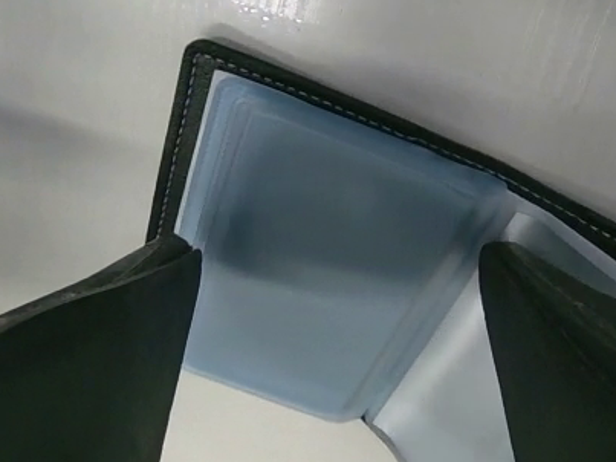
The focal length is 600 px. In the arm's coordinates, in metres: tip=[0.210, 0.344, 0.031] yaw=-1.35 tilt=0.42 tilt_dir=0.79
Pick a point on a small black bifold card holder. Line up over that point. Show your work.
Small black bifold card holder: pixel (306, 196)
Spot straight below the gripper: (343, 237)
Gap right in the picture ≈ -0.009 m
Gap up in the picture ≈ 0.011 m
Picture right, in the arm's axes = (cos(yaw), sin(yaw)) = (cos(-1.35), sin(-1.35)) = (0.219, -0.976)
Picture up, in the arm's axes = (-sin(yaw), cos(yaw)) = (0.976, 0.219)
Move = gap right × picture right + gap up × picture up = -0.009 × (0.219, -0.976) + 0.011 × (0.976, 0.219) = (0.009, 0.011) m
Target = tip + move = (0.210, 0.344) + (0.009, 0.011) = (0.219, 0.355) m
Length of the move = √(0.009² + 0.011²) = 0.014 m
Already lined up (within 0.02 m)? 0.014 < 0.02, so yes
